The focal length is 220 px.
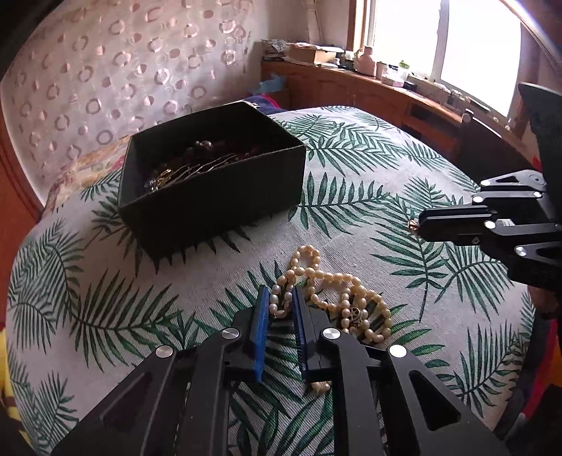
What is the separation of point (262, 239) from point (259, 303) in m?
0.069

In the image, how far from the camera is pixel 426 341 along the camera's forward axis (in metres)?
0.109

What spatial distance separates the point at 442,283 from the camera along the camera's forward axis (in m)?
0.135

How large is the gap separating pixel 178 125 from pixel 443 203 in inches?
12.04

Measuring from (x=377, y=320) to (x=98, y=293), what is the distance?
208mm

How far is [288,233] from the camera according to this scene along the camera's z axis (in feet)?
0.535

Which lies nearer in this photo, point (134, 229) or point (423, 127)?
point (134, 229)

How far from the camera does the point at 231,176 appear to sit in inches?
4.93

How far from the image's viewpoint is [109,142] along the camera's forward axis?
130.1 centimetres

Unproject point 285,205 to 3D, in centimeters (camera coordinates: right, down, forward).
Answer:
(0.3, -2.6, 17.1)

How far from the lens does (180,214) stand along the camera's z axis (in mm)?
126

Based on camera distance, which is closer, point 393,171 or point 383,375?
point 383,375

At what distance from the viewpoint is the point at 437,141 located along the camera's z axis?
867mm

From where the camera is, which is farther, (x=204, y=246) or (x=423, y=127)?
(x=423, y=127)

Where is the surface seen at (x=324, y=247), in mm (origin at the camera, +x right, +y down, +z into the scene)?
(32, 7, 156)

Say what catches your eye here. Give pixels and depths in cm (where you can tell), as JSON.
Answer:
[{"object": "cream pearl necklace", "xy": [351, 290]}, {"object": "open black box", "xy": [210, 207], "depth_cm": 13.5}, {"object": "wooden sideboard", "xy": [368, 87], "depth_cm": 102.5}, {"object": "palm-leaf cloth", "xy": [368, 196], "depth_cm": 19.1}]

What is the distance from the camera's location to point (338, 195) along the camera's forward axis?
7.51 inches

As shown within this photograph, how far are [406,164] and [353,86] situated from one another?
1.295m
